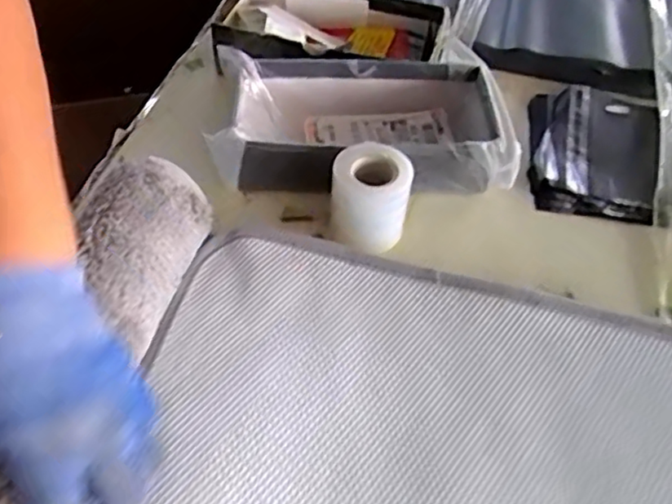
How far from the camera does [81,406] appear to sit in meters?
0.315

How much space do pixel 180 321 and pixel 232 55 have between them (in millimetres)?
252

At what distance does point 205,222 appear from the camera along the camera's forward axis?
462 millimetres

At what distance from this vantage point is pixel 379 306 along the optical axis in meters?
0.474

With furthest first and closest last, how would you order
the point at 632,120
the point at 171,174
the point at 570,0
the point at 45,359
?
1. the point at 570,0
2. the point at 632,120
3. the point at 171,174
4. the point at 45,359

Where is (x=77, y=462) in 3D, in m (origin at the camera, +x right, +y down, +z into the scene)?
(-0.126, 0.102, 0.309)

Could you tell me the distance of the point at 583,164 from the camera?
569 millimetres

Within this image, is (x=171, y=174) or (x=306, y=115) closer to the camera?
(x=171, y=174)

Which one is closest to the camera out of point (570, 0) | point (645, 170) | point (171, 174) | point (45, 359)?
point (45, 359)

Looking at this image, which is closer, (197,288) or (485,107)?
(197,288)

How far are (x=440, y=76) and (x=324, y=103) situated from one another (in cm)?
10.5

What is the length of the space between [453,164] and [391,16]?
0.213 m

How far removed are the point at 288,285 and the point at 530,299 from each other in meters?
0.174

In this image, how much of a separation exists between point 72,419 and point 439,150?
32.1 centimetres

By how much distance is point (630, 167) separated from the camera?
0.555 m

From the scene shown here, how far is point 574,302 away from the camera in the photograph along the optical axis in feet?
1.527

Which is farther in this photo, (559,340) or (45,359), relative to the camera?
(559,340)

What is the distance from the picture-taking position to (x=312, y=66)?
0.562m

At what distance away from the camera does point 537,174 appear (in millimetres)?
553

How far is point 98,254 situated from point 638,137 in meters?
0.468

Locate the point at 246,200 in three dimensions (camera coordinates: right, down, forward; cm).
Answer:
(-7.7, -4.4, 54.9)

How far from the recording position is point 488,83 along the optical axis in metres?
0.552

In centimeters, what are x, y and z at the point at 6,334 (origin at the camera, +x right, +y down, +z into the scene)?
(-16.0, 4.0, 30.6)
